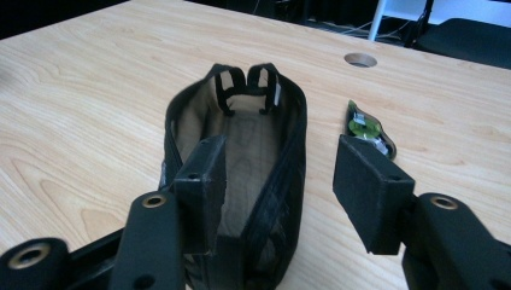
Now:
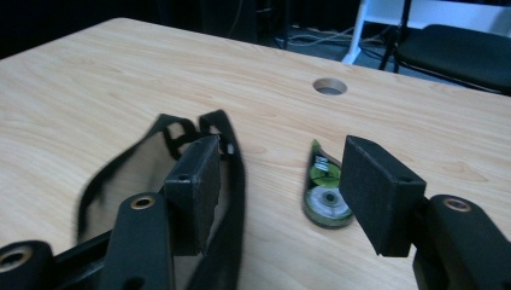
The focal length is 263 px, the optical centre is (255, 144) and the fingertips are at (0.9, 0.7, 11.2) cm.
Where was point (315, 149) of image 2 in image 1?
[351, 108]
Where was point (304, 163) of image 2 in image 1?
[340, 120]
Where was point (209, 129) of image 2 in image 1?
[257, 81]
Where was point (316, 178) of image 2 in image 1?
[355, 129]
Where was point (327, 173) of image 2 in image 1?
[364, 126]
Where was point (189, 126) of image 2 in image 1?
[239, 76]
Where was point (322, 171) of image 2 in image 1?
[359, 124]
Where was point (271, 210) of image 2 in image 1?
[313, 155]
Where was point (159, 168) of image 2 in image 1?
[210, 115]
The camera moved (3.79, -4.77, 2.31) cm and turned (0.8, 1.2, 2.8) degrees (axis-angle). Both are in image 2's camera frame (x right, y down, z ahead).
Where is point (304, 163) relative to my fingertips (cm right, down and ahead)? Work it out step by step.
Same point in image 1: (340, 120)
Lens distortion: small
Without the rotation = (340, 120) rotated by (-0.8, -1.2, -2.8) degrees = (333, 120)
Parallax in y = 120 − 163 = -43 px
Pixels from centre = 120 − 144 = -24 px
Depth = (focal length × move down − pixels from centre × move ahead) / parallax = (263 × (-4.77) − (-24) × 2.31) / (-43) = (-1254.51 − (-55.44)) / (-43) = -1199.07 / (-43) = 27.9 cm
Right of the camera = (x − centre x) × depth / focal length = (304 − 255) × 27.9 / 263 = 5.2 cm
Down from the camera = (y − centre y) × depth / focal length = (163 − 144) × 27.9 / 263 = 2.0 cm
From the fingertips = (right, down, depth) − fingertips = (5.2, 2.0, 27.9) − (0.9, 0.7, 11.2) = (4.3, 1.3, 16.7) cm
Between the fingers? no
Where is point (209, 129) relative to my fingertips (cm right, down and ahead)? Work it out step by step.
Same point in image 1: (257, 81)
Lens distortion: small
Without the rotation = (257, 81) rotated by (-0.8, -1.2, -2.8) degrees = (249, 85)
Parallax in y = 85 − 129 = -44 px
Pixels from centre = 85 − 144 = -59 px
Depth = (focal length × move down − pixels from centre × move ahead) / parallax = (263 × (-4.77) − (-59) × 2.31) / (-44) = (-1254.51 − (-136.29)) / (-44) = -1118.22 / (-44) = 25.4 cm
Right of the camera = (x − centre x) × depth / focal length = (209 − 255) × 25.4 / 263 = -4.4 cm
Down from the camera = (y − centre y) × depth / focal length = (129 − 144) × 25.4 / 263 = -1.4 cm
From the fingertips = (right, down, depth) − fingertips = (-4.4, -1.4, 25.4) − (0.9, 0.7, 11.2) = (-5.3, -2.1, 14.2) cm
Between the fingers? no
